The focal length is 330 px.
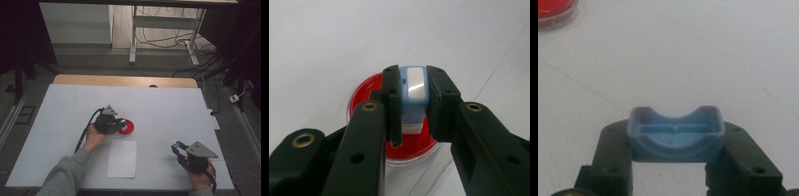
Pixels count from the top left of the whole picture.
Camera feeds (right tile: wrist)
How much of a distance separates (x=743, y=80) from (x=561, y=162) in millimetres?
148

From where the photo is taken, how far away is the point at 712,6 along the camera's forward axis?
33.3 centimetres

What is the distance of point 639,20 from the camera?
0.950 ft

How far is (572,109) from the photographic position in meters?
0.197

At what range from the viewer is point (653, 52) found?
259mm

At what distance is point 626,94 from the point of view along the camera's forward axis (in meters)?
0.217

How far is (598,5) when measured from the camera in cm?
29.8

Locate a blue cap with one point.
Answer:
(674,138)

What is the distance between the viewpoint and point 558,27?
260mm

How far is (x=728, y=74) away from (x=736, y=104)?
0.108 feet

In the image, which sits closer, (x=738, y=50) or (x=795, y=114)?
(x=795, y=114)

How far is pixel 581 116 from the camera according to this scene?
194 millimetres

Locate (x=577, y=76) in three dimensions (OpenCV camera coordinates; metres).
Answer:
(-0.062, -0.015, 0.221)

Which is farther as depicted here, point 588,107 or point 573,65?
point 573,65

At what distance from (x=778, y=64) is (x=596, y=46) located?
0.146 metres

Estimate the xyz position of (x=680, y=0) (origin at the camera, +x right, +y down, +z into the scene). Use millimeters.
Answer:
(11, -94, 331)

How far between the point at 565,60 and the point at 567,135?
0.070m

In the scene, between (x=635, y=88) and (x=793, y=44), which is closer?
(x=635, y=88)
